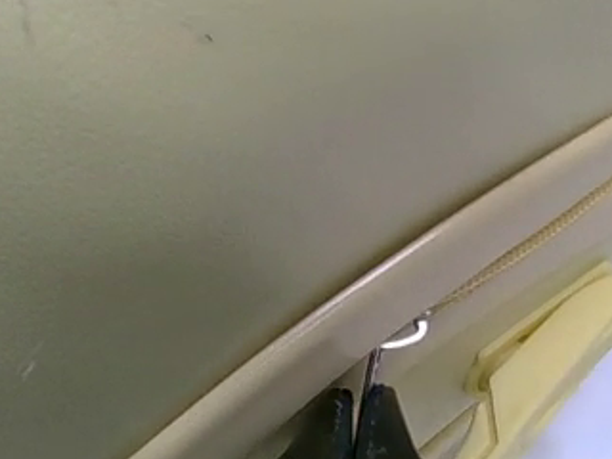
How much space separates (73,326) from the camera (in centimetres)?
9.4

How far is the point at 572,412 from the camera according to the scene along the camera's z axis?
242 millimetres

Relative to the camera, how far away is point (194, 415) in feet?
0.364

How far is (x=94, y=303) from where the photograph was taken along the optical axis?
0.313 feet

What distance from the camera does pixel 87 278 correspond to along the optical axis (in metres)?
0.094

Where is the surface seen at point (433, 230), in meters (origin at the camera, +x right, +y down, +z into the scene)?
(0.021, 0.000, 0.125)

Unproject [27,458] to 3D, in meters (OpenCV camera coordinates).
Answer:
(-0.035, 0.029, 0.096)

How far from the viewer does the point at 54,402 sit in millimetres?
96

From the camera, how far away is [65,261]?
0.300 ft

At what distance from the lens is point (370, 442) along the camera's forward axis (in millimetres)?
109

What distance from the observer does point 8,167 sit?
0.085 m
